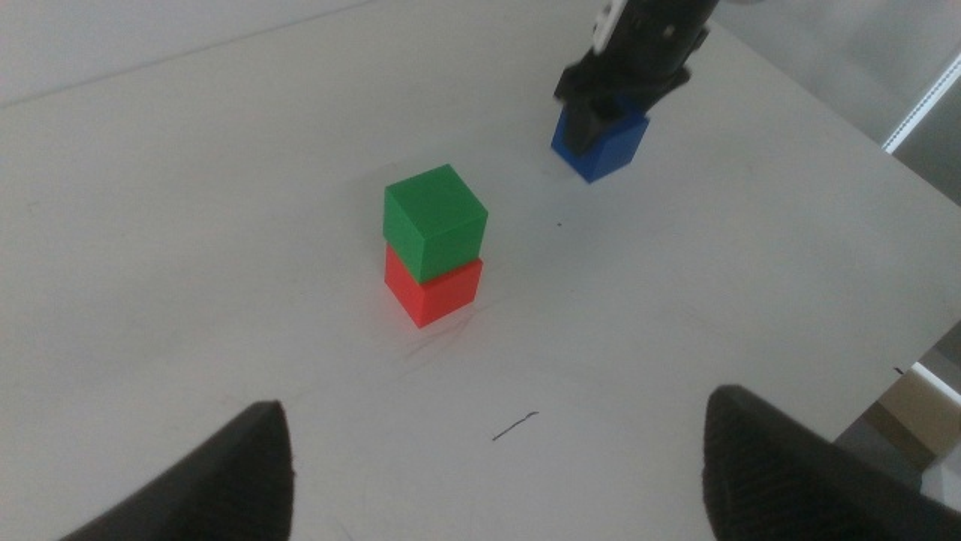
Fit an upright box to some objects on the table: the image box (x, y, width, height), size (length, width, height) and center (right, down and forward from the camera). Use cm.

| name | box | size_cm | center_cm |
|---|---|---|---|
| red cube | [384, 245, 98, 83] | [6.9, 3.2, 5.7] | [-3.9, 1.7, 50.5] |

